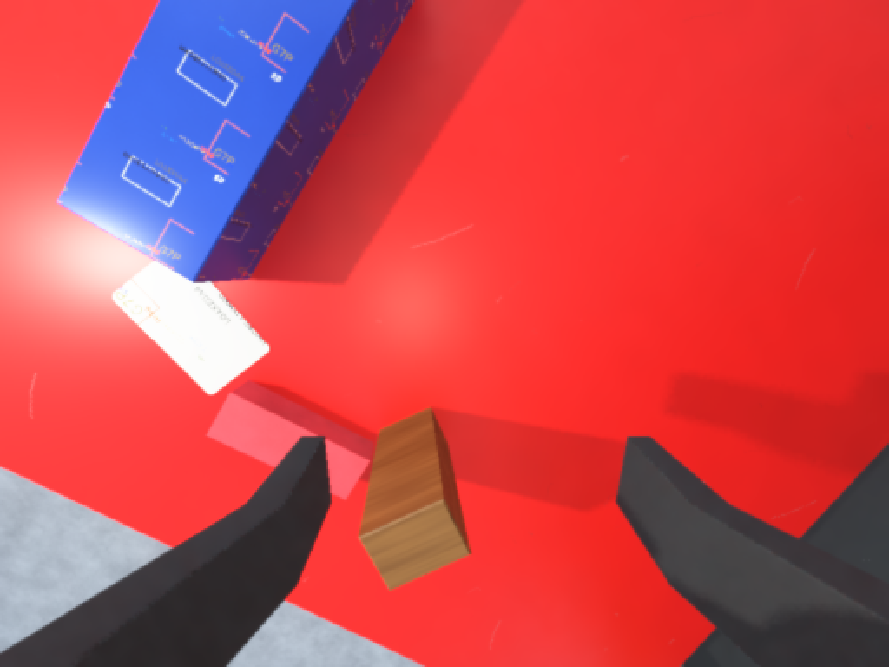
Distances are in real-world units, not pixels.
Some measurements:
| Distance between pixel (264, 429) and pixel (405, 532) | 12.1 centimeters |
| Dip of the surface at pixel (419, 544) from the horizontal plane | 0 deg |
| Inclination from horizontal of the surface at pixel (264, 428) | 0 deg |
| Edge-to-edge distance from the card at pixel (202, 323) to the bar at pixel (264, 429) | 0.7 centimeters |
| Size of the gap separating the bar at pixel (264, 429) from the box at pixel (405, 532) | 0.8 centimeters |
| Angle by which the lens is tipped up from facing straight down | 12 deg |
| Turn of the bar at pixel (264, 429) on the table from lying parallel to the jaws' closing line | 32 deg |
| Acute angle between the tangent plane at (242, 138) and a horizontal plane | 0 deg |
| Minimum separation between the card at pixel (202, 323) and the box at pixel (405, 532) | 9.5 centimeters |
